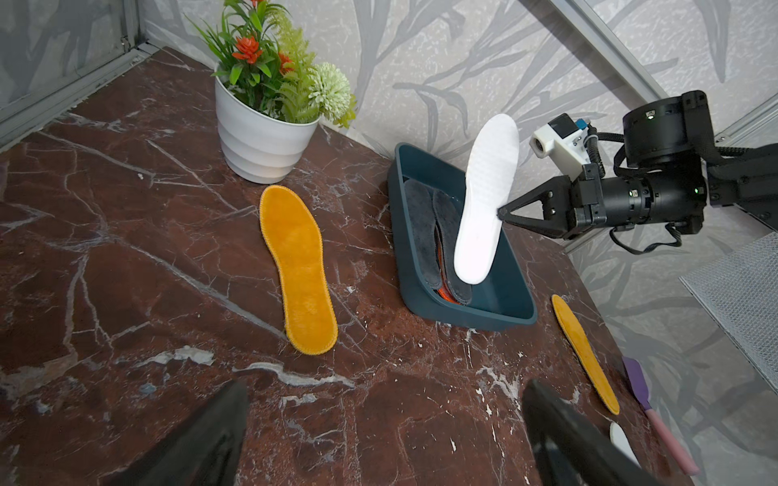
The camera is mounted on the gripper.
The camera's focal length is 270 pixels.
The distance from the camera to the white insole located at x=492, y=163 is 36.7cm.
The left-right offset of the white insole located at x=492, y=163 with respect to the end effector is 14.2cm to the right.
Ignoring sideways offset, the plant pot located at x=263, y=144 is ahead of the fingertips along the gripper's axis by 29.0cm.
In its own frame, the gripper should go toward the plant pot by 15.3cm to the left and 3.6cm up.
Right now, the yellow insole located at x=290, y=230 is 31.8cm from the gripper tips.
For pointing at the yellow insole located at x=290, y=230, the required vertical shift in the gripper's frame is down.
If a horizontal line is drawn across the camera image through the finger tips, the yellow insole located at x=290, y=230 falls above it.
